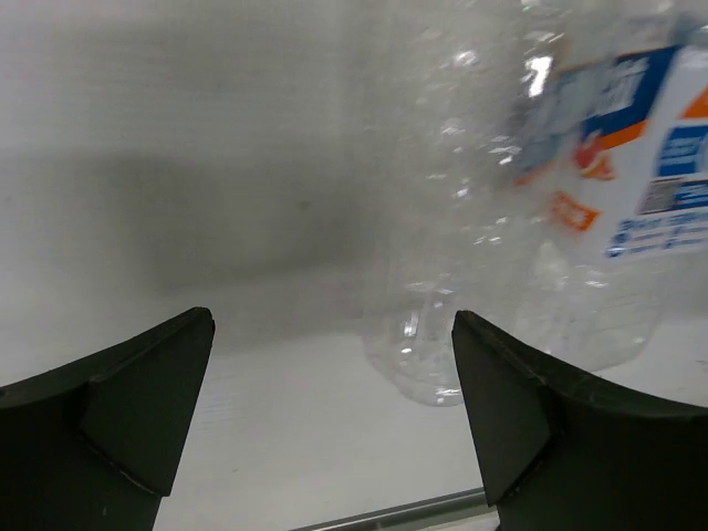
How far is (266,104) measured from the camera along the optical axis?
15.1cm

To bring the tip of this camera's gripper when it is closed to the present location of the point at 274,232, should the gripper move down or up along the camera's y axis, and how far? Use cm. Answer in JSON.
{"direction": "up", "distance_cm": 3.2}

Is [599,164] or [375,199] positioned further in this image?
[375,199]

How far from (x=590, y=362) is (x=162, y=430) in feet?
1.006

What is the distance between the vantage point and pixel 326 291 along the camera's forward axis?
21.0 centimetres

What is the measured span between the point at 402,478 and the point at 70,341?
0.893 ft

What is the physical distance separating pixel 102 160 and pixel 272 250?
0.237 feet

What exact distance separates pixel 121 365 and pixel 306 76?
0.109 meters

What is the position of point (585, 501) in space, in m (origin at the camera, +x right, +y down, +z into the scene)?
(0.038, 0.037, 0.068)

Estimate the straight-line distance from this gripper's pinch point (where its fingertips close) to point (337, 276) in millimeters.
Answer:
59

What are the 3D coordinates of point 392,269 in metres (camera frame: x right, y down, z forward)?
(0.023, 0.000, 0.212)

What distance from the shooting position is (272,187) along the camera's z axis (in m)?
0.171

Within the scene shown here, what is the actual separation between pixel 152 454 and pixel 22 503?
0.040m

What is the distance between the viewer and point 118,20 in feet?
0.415

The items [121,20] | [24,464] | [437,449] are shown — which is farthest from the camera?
[437,449]

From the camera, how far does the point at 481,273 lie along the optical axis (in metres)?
0.230

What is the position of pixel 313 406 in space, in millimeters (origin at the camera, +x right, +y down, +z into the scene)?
(-19, 83, 263)

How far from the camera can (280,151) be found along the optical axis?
0.163m

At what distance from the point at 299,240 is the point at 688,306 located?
0.290 metres

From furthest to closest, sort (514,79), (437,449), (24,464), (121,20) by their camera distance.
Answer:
1. (437,449)
2. (514,79)
3. (121,20)
4. (24,464)

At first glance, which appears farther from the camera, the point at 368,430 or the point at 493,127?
the point at 368,430

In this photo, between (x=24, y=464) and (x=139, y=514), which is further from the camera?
(x=139, y=514)

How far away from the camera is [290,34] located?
0.140m

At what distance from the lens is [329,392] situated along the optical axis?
0.849 ft

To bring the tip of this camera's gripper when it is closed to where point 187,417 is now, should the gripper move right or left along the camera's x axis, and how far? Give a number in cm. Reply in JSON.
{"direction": "left", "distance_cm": 4.2}

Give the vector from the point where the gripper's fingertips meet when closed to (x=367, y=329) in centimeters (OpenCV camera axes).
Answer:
(1.7, 1.5, 8.5)

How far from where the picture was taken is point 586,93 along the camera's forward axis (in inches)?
5.49
